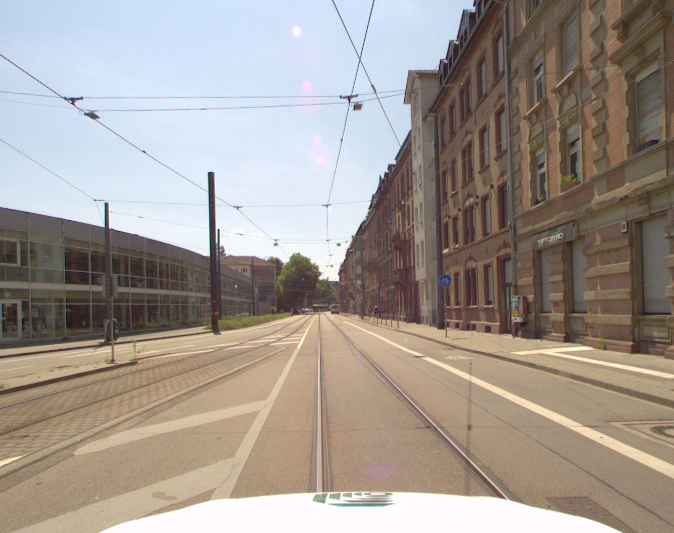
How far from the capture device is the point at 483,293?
24082 millimetres

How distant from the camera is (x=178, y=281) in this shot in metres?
43.3

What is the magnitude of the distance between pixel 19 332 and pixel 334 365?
21882 millimetres

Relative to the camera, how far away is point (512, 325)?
1994 centimetres

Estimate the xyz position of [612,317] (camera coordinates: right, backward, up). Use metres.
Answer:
(7.51, -13.11, -1.39)

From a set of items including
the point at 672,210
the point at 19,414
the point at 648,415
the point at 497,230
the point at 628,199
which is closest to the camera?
the point at 648,415

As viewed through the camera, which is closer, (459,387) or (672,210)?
(459,387)

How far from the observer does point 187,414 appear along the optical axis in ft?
23.3

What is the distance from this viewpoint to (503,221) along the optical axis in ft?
72.1

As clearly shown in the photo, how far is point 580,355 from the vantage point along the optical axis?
12.3 metres

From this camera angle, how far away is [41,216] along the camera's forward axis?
1127 inches

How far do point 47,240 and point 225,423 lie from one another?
2823 centimetres

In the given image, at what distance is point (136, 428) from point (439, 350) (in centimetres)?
1265

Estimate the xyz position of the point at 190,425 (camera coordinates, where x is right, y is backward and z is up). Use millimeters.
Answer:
(-1929, -6363, -2076)

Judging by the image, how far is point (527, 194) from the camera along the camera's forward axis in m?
19.0

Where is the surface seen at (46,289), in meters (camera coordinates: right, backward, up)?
(-16.50, -28.30, -1.39)

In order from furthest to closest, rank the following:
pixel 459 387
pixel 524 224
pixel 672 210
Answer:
pixel 524 224
pixel 672 210
pixel 459 387

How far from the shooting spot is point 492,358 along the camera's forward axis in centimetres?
1384

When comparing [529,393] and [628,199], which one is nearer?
[529,393]

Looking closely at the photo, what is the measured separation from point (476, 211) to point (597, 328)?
39.1ft

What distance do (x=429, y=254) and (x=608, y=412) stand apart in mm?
28077

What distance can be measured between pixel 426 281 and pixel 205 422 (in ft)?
106

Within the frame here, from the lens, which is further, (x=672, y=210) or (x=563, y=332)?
(x=563, y=332)
